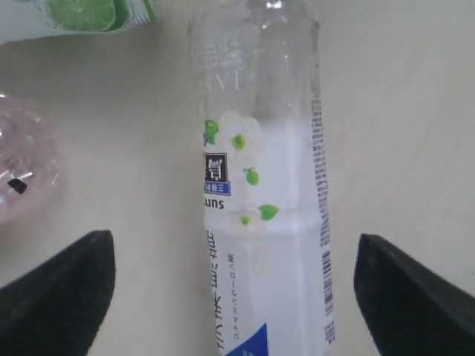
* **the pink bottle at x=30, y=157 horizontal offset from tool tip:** 98 mm left
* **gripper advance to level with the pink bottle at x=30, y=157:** 61 mm
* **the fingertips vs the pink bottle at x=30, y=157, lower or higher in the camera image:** Lower
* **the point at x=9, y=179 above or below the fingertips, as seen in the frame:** Above
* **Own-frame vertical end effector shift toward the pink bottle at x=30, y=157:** Up
